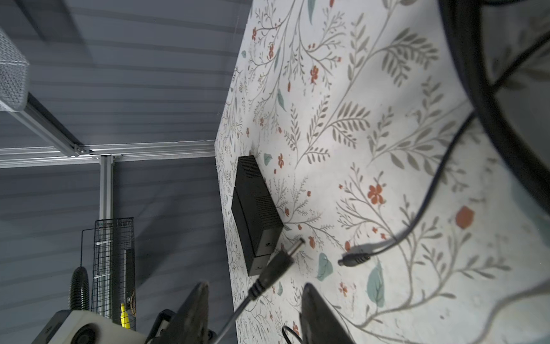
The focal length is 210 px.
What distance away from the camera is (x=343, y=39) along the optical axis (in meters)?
0.165

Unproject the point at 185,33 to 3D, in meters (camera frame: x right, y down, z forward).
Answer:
(-0.169, -0.244, 0.388)

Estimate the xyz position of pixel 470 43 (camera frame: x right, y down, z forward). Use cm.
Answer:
(7.0, -4.3, 8.4)

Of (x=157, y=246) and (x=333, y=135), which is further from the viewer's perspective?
(x=157, y=246)

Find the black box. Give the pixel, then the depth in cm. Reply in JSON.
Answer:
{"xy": [256, 213], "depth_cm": 30.2}

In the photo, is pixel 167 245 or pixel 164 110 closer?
pixel 164 110

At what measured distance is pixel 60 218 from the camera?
1.951 feet

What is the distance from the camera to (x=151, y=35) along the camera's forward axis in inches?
14.69

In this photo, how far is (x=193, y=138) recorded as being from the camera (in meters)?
0.772

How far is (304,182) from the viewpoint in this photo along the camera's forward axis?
23.0 cm

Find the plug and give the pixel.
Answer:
(277, 260)

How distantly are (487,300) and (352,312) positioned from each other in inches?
3.84

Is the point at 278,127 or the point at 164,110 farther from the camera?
the point at 164,110

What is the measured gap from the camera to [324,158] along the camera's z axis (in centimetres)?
19.6

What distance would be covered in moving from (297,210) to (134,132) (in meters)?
0.641

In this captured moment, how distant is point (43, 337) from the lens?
14.8 centimetres

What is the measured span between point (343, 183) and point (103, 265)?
29.27 inches

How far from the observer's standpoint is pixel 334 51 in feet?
0.569

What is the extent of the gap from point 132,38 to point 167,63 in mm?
78
